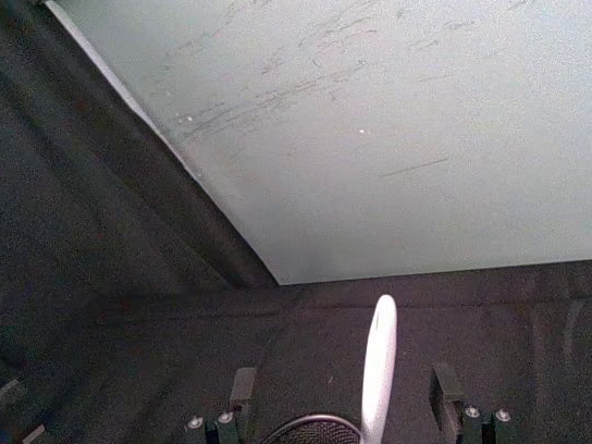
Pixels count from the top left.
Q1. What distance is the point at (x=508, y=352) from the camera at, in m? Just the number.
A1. 0.308

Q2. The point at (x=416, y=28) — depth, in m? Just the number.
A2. 0.560

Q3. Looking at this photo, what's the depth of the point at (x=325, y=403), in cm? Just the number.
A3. 37.4

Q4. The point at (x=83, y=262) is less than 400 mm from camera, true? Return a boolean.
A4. false

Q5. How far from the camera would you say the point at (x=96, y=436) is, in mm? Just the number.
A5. 513

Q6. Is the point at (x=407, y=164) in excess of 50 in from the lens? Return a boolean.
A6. false

